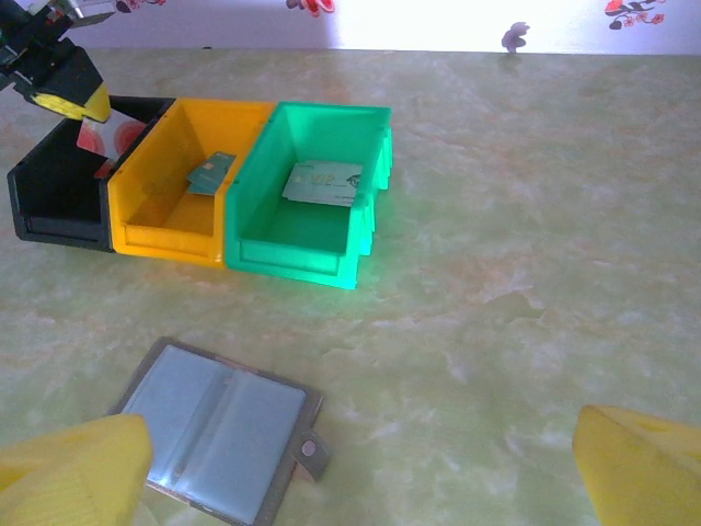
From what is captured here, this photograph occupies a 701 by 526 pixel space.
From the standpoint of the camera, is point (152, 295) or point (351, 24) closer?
point (152, 295)

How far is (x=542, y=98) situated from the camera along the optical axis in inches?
20.84

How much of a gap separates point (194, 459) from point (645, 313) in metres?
0.371

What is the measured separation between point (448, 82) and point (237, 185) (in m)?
0.350

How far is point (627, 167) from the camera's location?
0.446 meters

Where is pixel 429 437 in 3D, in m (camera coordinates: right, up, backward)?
(0.055, -0.126, -0.307)

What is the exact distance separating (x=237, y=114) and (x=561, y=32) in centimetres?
44.4

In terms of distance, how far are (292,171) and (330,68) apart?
24.6cm

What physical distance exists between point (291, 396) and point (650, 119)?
0.497 m

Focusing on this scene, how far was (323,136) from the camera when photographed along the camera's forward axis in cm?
45.2

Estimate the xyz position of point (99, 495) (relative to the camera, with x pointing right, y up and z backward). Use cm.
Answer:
(-4.7, -4.3, -7.8)

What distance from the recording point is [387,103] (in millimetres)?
556

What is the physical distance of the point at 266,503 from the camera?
28.8 cm

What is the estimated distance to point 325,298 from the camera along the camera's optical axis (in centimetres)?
38.7

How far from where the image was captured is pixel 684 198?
1.355 feet

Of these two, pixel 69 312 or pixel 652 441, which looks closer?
pixel 652 441

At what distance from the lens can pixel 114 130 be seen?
17.89 inches

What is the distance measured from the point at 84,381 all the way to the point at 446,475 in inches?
12.04

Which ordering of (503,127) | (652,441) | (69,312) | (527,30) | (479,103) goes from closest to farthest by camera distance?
(652,441) < (69,312) < (503,127) < (479,103) < (527,30)

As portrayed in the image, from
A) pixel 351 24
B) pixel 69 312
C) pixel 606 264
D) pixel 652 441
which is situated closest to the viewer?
pixel 652 441

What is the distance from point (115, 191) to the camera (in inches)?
15.48

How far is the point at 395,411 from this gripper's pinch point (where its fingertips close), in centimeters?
24.2

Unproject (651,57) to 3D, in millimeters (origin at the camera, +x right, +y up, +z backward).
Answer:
(393, 272, -557)

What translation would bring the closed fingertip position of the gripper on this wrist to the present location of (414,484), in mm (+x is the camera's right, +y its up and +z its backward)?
(40, -115, -197)

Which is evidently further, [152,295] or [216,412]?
[152,295]

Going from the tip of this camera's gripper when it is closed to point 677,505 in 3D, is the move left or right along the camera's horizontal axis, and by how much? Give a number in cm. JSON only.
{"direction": "right", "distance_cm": 4.8}

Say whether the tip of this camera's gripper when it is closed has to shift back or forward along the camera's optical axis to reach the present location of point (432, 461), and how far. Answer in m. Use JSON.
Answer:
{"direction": "forward", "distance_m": 0.205}
